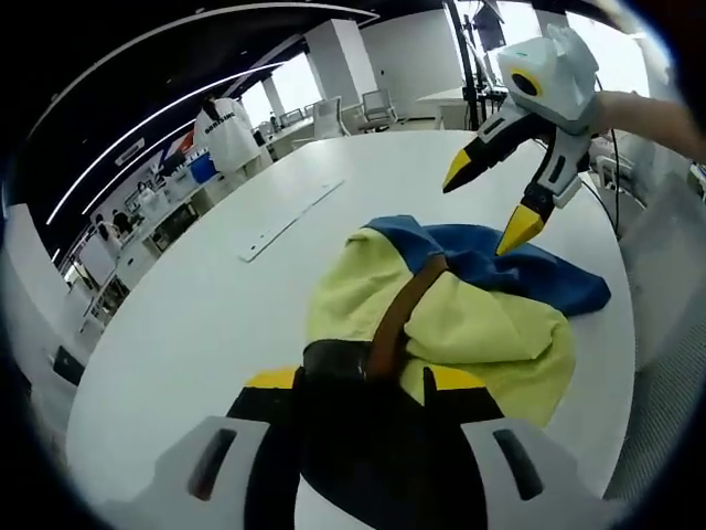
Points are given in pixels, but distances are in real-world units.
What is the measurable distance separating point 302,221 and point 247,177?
2024 millimetres

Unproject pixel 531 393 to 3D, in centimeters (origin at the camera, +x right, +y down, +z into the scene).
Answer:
(13.3, 10.0, 13.1)

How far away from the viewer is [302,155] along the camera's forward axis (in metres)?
0.899

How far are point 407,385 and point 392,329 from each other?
0.051 m

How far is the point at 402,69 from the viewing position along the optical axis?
10.877 feet

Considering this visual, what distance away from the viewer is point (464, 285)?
20.1 centimetres

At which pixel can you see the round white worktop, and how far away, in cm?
(210, 320), 30.2 cm

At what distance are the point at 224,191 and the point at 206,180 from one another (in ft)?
0.774

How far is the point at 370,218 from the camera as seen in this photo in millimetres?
376

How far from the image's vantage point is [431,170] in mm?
457

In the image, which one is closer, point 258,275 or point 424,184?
point 258,275

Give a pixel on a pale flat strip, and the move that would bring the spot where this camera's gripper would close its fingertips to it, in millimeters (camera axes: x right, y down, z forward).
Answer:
(292,219), offset (-144, -150, 326)

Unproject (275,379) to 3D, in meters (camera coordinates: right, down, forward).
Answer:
(-0.040, 0.049, 0.089)

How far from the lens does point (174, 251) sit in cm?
61.1

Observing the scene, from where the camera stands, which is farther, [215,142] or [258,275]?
[215,142]

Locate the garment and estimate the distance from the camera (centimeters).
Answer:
(463,320), 17.7 centimeters

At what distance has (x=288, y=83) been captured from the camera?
14.803ft

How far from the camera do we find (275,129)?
2913 mm

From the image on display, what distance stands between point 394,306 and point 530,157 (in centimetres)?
53.7

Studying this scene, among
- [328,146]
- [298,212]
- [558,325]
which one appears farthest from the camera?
[328,146]
